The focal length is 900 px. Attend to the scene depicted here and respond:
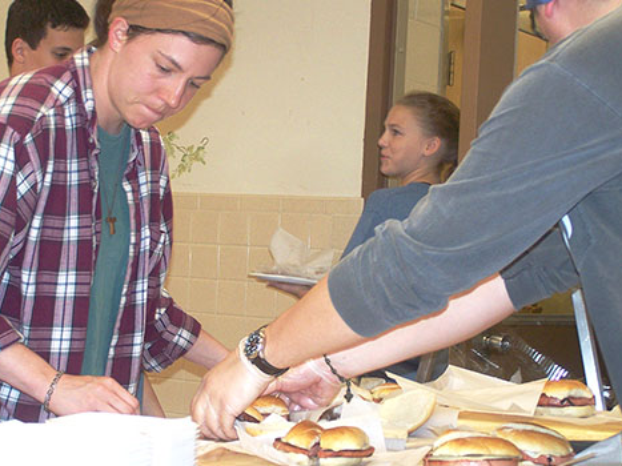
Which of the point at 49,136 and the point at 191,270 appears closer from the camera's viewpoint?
the point at 49,136

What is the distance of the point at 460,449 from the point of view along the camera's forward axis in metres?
1.37

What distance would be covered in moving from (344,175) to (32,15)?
1.69m

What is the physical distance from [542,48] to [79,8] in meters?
1.75

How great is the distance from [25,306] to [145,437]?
2.10 ft

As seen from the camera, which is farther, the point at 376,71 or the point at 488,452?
the point at 376,71

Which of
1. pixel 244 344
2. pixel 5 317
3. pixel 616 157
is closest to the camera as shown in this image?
pixel 616 157

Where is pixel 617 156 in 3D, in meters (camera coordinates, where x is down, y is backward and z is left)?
(-0.09, -1.01, -0.34)

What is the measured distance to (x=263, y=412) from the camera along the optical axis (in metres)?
1.73

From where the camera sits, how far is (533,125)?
1.01 meters

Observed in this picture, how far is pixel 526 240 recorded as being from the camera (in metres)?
1.07

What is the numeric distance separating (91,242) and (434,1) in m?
2.67

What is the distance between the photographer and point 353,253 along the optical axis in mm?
1187

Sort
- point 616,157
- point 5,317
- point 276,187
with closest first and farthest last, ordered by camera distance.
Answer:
point 616,157, point 5,317, point 276,187

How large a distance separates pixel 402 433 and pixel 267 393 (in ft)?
0.93

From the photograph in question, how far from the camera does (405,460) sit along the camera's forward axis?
1.48 m

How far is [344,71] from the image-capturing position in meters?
4.03

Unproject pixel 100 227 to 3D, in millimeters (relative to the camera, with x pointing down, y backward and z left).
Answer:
(-12, -1760, 415)

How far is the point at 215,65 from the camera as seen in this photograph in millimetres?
1844

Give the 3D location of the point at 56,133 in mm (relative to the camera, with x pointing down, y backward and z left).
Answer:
(-183, -1641, 468)

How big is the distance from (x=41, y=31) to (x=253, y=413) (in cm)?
157

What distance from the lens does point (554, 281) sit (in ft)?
4.78

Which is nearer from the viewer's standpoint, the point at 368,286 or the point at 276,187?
the point at 368,286
